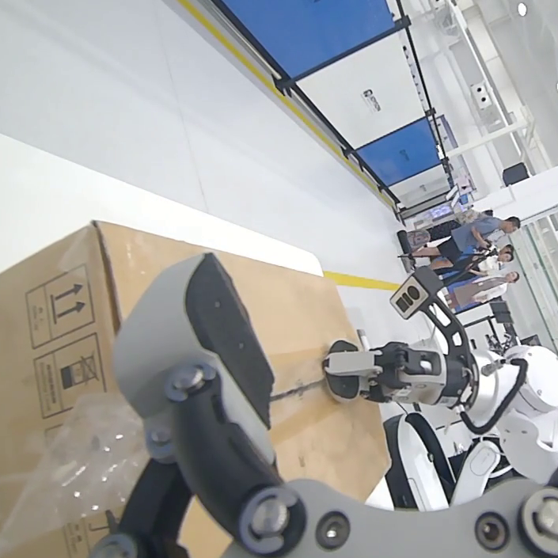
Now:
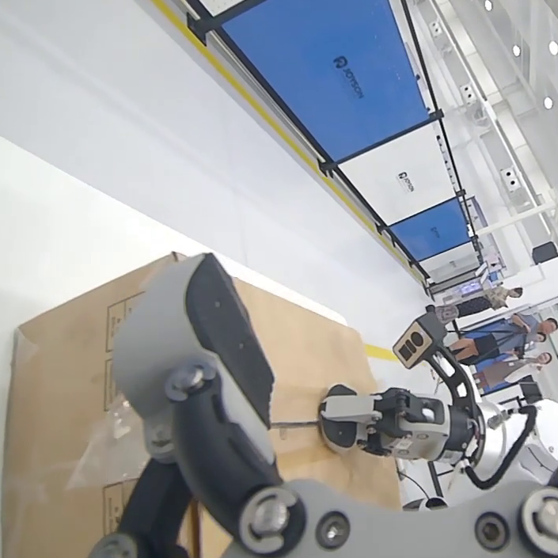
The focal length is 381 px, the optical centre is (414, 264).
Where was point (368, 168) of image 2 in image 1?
[329, 86]
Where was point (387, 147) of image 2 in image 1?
[349, 61]
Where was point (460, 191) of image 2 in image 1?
[429, 110]
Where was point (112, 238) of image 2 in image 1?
[30, 195]
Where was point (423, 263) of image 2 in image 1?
[393, 187]
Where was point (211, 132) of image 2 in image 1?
[145, 47]
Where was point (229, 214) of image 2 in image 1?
[178, 143]
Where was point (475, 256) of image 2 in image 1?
[445, 178]
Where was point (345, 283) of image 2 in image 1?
[313, 213]
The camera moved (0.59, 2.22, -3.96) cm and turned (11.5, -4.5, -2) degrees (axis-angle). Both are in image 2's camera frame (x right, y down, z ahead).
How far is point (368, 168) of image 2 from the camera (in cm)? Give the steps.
Same point in image 1: (329, 86)
Lens distortion: small
With the camera's turn undone = (329, 86) rotated by (-11.5, 4.5, 2) degrees = (369, 172)
Disparity in y = 172 - 168 = 4 px, too small to triangulate
Depth: about 354.4 cm
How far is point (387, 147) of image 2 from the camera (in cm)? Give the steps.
Same point in image 1: (349, 61)
Lens distortion: small
With the camera's turn undone = (349, 61) rotated by (-11.5, 4.5, 2) degrees = (389, 151)
Disparity in y = 151 - 147 = 4 px, too small to triangulate
Depth: about 336.9 cm
